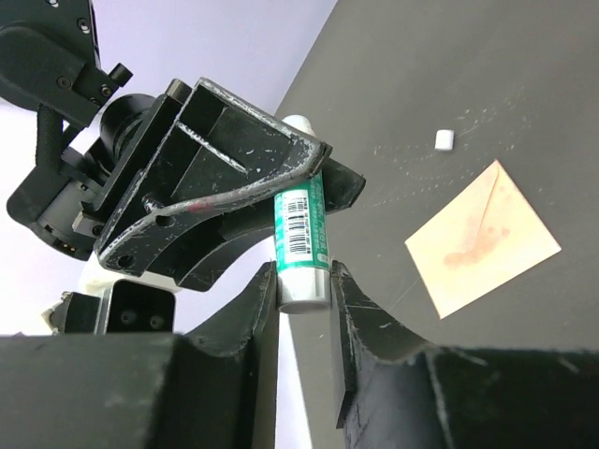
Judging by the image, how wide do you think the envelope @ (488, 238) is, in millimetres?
110

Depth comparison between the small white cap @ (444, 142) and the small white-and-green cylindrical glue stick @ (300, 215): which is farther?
small white cap

